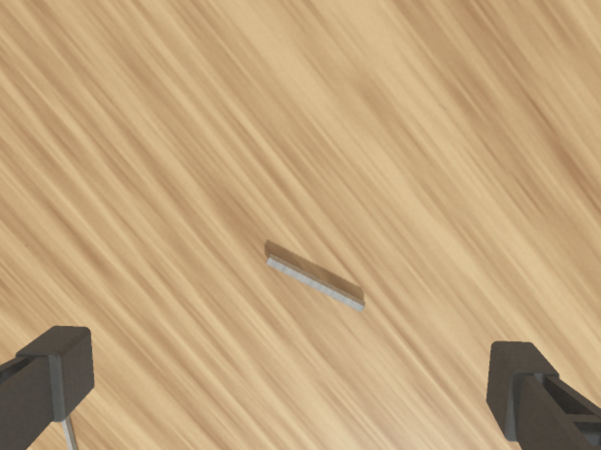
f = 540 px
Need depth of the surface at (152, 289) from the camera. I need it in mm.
203

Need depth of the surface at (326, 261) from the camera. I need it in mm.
196

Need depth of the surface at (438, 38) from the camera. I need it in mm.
178

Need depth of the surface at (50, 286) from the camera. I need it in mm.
206

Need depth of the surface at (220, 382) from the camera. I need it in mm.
208

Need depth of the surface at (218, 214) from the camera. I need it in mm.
195

